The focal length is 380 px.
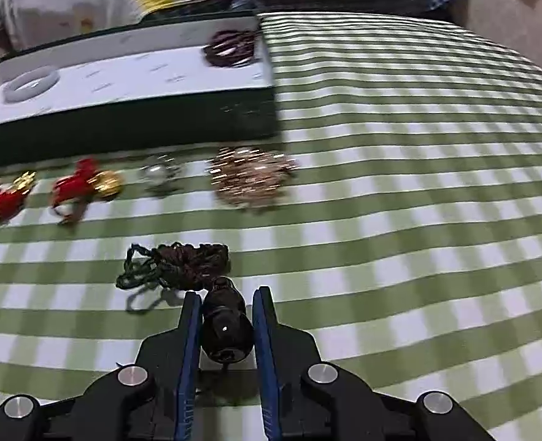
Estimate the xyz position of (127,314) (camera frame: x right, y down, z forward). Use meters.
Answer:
(-0.059, 0.040, 0.147)

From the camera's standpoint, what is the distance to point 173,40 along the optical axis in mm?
372

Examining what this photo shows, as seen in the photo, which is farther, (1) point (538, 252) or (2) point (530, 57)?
(2) point (530, 57)

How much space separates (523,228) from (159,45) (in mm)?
384

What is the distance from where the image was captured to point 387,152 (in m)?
0.227

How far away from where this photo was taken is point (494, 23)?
4.202 feet

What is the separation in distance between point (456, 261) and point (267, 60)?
0.194 metres

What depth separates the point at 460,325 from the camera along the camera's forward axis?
0.139m

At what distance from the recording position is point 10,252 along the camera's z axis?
170 millimetres

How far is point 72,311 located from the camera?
147 millimetres

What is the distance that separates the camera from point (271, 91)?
0.703 ft

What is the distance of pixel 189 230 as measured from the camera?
182 millimetres

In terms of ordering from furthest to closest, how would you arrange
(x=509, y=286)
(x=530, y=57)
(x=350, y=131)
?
(x=530, y=57) > (x=350, y=131) > (x=509, y=286)

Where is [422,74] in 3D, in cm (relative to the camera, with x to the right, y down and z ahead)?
(14.9, -13.8, 32.4)

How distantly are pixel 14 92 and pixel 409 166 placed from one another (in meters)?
0.379

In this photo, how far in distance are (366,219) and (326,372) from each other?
0.119m

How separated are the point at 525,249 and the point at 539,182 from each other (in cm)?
7.2

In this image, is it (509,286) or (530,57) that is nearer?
(509,286)

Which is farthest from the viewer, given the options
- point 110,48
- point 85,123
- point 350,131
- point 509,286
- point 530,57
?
point 530,57

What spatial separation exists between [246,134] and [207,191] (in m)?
0.053

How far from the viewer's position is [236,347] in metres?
0.108

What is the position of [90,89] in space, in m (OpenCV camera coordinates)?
(-0.168, -0.124, 0.312)
